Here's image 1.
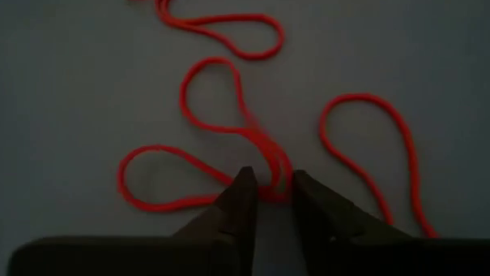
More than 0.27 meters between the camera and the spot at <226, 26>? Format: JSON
{"result": false}
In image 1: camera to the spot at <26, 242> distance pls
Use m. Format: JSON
{"result_m": 0.109}
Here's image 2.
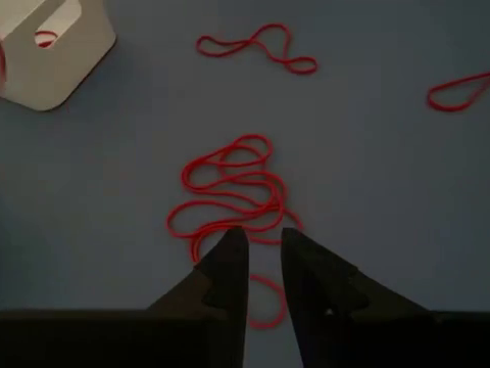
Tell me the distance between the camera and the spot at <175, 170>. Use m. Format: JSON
{"result_m": 0.266}
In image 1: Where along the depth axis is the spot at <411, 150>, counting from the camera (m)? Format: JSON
{"result_m": 0.103}
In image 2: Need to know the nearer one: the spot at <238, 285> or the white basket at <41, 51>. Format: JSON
{"result": "spot at <238, 285>"}
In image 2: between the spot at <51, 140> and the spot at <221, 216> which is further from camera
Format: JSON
{"result": "spot at <51, 140>"}
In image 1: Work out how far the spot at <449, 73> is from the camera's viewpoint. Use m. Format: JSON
{"result_m": 0.114}
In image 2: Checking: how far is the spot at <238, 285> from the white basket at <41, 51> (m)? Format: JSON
{"result_m": 0.305}
